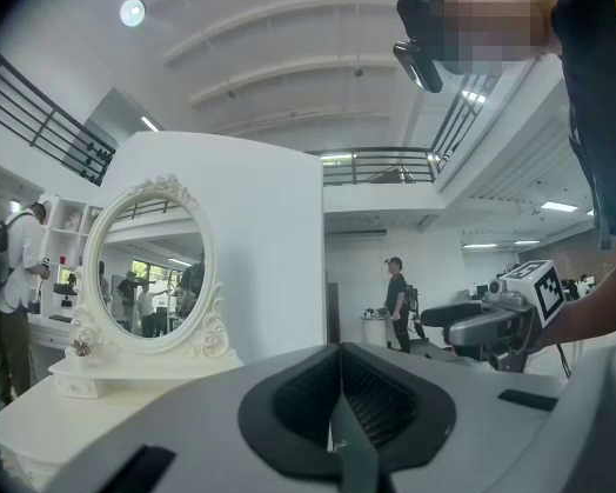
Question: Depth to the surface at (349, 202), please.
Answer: ~8.9 ft

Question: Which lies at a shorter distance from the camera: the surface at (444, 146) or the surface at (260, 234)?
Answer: The surface at (260, 234)

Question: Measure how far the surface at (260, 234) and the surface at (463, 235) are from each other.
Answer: ~17.2 ft

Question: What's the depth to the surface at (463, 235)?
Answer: ~12.3 ft

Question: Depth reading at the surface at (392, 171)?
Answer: ~9.8 ft

